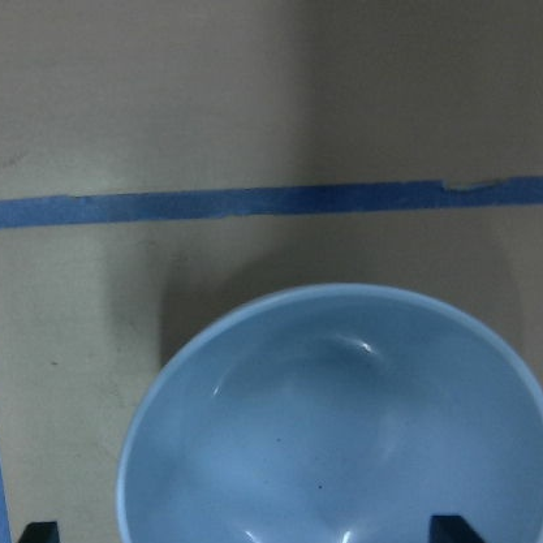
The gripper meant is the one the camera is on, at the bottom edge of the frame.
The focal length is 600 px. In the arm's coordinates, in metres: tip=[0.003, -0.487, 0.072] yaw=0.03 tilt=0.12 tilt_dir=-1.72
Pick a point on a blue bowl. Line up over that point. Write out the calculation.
Blue bowl: pixel (340, 457)
Spot straight below the gripper: (231, 424)
Offset right in the picture ≈ 0.044 m
Offset up in the picture ≈ -0.017 m
Picture right, in the arm's axes = (cos(yaw), sin(yaw)) = (cos(0.03), sin(0.03)) = (1.000, 0.030)
Picture up, in the arm's axes = (-sin(yaw), cos(yaw)) = (-0.030, 1.000)
Move = offset right × picture right + offset up × picture up = 0.044 × (1.000, 0.030) + (-0.017) × (-0.030, 1.000) = (0.045, -0.016) m
Goal = tip + move = (0.003, -0.487) + (0.045, -0.016) = (0.048, -0.503) m
Distance to move = √(0.045² + (-0.016)²) = 0.048 m
Lined up to begin with (within 0.02 m)? 0.048 ≥ 0.02, so no
